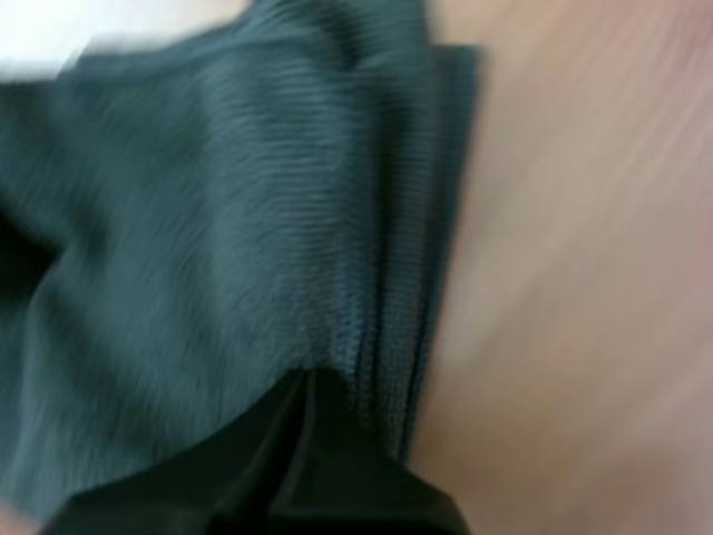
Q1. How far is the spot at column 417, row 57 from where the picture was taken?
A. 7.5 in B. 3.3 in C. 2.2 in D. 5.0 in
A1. D. 5.0 in

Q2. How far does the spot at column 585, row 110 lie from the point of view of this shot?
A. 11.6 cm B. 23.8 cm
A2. A. 11.6 cm

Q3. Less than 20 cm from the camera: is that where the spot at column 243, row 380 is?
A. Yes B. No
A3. A. Yes

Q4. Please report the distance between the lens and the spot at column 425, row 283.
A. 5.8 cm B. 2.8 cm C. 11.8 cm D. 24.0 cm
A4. C. 11.8 cm

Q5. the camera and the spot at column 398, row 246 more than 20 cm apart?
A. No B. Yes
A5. A. No

